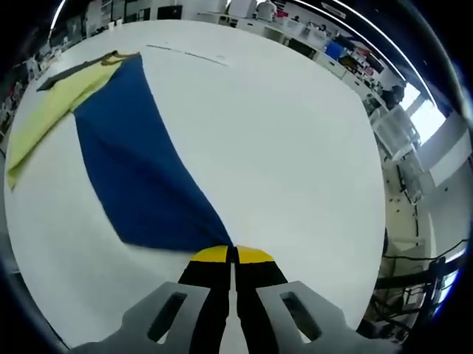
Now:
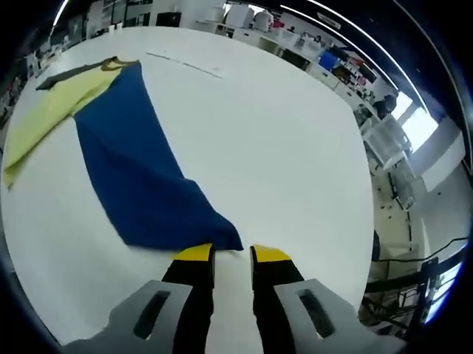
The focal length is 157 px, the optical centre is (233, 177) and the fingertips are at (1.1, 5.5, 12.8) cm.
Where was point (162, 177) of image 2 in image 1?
[162, 173]
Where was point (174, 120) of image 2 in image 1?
[175, 110]
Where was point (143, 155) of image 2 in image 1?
[143, 148]
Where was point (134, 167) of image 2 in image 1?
[134, 160]
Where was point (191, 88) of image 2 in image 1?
[194, 77]
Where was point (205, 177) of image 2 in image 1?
[208, 169]
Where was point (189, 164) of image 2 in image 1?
[191, 155]
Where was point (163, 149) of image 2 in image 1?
[164, 141]
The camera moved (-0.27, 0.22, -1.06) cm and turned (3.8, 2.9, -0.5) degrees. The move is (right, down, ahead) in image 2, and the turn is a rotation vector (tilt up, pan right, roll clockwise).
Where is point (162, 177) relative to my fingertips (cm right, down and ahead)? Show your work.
Match in image 1: (162, 173)
Lens distortion: too large to triangulate
Estimated depth ≈ 14.1 cm
Right of the camera ≈ -6.9 cm
Down from the camera ≈ 0.0 cm
From the fingertips = (right, down, depth) - fingertips = (-6.9, 0.0, 14.1) - (1.1, 5.5, 12.8) = (-8.0, -5.5, 1.3) cm
Between the fingers? no
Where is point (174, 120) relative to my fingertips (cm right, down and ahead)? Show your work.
Match in image 1: (175, 110)
Lens distortion: too large to triangulate
Estimated depth ≈ 19.3 cm
Right of the camera ≈ -8.1 cm
Down from the camera ≈ -7.8 cm
From the fingertips = (right, down, depth) - fingertips = (-8.1, -7.8, 19.3) - (1.1, 5.5, 12.8) = (-9.2, -13.3, 6.5) cm
Between the fingers? no
